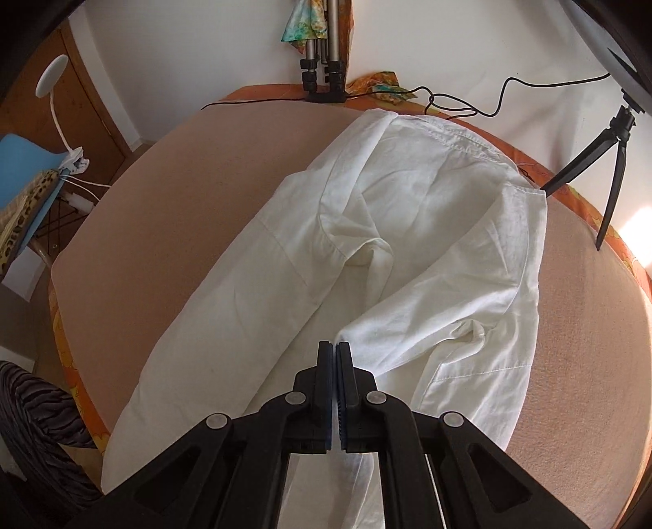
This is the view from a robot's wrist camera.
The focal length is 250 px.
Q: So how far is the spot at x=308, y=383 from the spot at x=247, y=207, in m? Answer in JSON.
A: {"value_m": 0.170}
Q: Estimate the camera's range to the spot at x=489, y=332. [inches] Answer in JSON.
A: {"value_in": 4.8}
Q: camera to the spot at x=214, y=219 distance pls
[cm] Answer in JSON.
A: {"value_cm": 20.0}
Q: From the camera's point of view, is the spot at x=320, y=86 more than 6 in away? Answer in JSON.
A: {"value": true}
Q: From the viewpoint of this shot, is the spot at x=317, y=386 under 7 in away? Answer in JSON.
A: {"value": true}
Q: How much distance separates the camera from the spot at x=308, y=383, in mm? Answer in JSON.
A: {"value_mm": 82}
